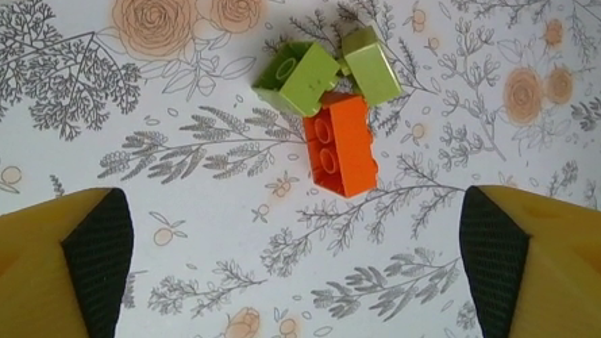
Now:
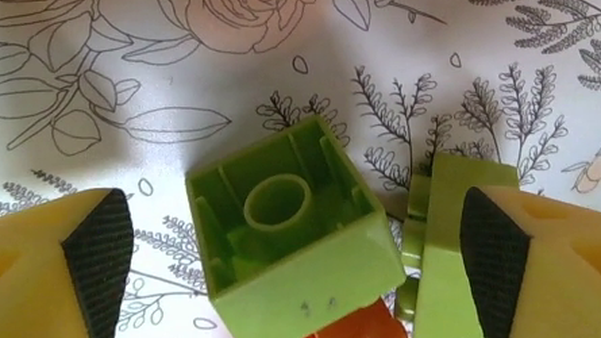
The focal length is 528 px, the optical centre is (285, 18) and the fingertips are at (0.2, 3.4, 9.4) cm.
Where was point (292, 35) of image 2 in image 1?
[259, 16]
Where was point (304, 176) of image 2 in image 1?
[291, 60]
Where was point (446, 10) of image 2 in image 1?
out of view
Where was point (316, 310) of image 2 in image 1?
[315, 87]
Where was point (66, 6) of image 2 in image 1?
[184, 38]
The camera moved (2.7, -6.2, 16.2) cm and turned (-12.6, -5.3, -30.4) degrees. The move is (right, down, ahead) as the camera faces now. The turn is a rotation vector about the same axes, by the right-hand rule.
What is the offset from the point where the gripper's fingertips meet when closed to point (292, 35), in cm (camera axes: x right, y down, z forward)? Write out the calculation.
In image 1: (259, 16)
Lens distortion: small
Corrected for the turn = (259, 16) rotated by (12.6, 5.3, 30.4) degrees = (341, -97)
Parallax in y = -97 - 35 = -132 px
Pixels from centre = -97 - 18 = -115 px
Depth = (focal length * move down - pixels from centre * move ahead) / parallax = (528 * (-6.2) - (-115) * 16.2) / (-132) = (-3273.6 - (-1863)) / (-132) = -1410.6 / (-132) = 10.7 cm
Right of the camera = (x - centre x) * depth / focal length = (292 - 285) * 10.7 / 528 = 0.1 cm
Down from the camera = (y - centre y) * depth / focal length = (35 - 18) * 10.7 / 528 = 0.3 cm
Offset = (right, down, depth) - fingertips = (0.1, 0.3, 10.7) - (0.2, 3.4, 9.4) = (-0.1, -3.1, 1.3) cm
Between the fingers? no
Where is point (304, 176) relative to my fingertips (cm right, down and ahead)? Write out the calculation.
In image 1: (291, 60)
Lens distortion: small
Corrected for the turn = (291, 60) rotated by (12.6, 5.3, 30.4) degrees = (346, -41)
Parallax in y = -41 - 176 = -217 px
Pixels from centre = -41 - 18 = -59 px
Depth = (focal length * move down - pixels from centre * move ahead) / parallax = (528 * (-6.2) - (-59) * 16.2) / (-217) = (-3273.6 - (-955.8)) / (-217) = -2317.8 / (-217) = 10.7 cm
Right of the camera = (x - centre x) * depth / focal length = (304 - 285) * 10.7 / 528 = 0.4 cm
Down from the camera = (y - centre y) * depth / focal length = (176 - 18) * 10.7 / 528 = 3.2 cm
Offset = (right, down, depth) - fingertips = (0.4, 3.2, 10.7) - (0.2, 3.4, 9.4) = (0.2, -0.2, 1.3) cm
Between the fingers? maybe
